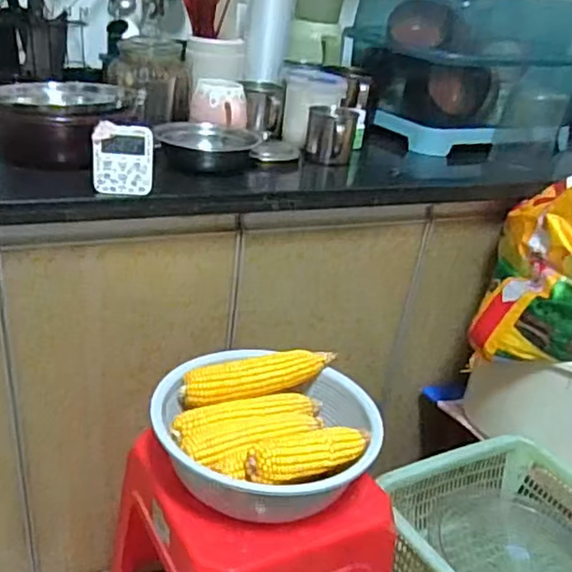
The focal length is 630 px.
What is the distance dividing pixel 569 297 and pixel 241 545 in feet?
2.012

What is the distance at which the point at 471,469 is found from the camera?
3.330ft

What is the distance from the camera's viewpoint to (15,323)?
2.778 feet

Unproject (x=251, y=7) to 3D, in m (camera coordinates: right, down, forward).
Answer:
(-0.066, -0.489, 1.186)

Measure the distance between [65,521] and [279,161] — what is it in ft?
2.347

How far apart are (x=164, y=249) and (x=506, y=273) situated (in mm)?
574

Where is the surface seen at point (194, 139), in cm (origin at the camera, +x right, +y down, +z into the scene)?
(-14.1, -21.6, 97.1)

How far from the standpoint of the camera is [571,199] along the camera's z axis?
0.973 meters

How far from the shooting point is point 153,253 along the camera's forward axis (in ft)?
2.923

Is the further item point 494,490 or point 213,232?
point 494,490

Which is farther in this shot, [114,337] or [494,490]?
[494,490]

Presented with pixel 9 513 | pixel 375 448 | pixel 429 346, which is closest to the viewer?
pixel 375 448

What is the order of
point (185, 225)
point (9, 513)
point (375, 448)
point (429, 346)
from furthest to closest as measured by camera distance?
point (429, 346) > point (9, 513) > point (185, 225) > point (375, 448)

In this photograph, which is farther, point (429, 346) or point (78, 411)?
point (429, 346)

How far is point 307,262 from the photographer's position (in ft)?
3.364

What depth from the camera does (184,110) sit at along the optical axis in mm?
1103

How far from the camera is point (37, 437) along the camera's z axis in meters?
0.949

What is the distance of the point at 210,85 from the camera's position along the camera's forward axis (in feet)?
3.456

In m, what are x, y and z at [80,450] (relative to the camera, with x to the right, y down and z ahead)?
(-0.342, 0.274, 1.003)

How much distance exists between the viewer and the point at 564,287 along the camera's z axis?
988 mm

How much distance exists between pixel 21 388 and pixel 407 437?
0.764 m

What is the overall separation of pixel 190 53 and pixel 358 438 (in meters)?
0.750

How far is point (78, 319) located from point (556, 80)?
104.3 centimetres
